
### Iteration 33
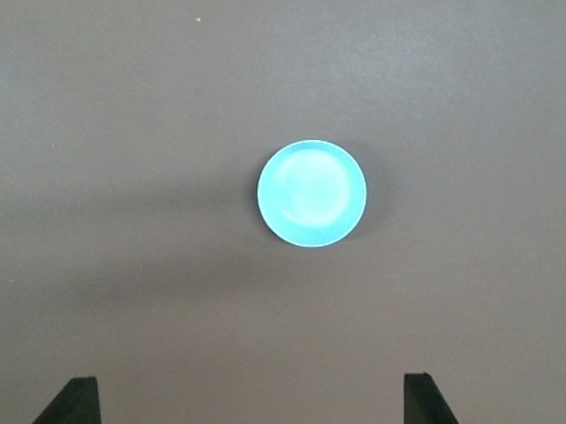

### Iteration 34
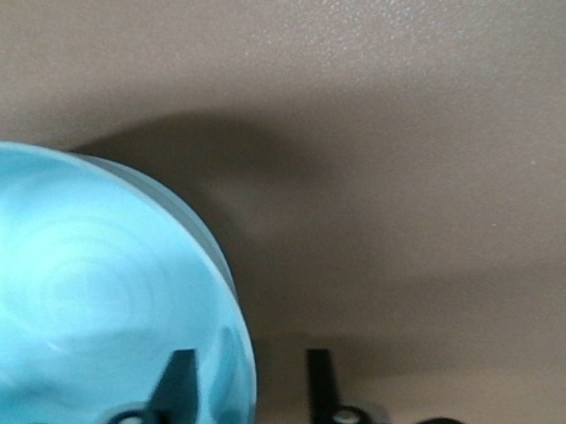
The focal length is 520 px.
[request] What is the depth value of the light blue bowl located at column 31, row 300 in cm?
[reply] Roughly 17.5 centimeters.
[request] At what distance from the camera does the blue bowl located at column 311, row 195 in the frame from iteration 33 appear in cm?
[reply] Its depth is about 61.2 centimeters.
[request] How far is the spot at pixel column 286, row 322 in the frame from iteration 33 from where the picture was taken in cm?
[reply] Roughly 64.8 centimeters.
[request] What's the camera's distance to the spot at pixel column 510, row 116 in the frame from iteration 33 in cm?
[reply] Roughly 58.8 centimeters from the viewpoint.
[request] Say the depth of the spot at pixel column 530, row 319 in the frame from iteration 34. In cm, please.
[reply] 16.6 centimeters or so.
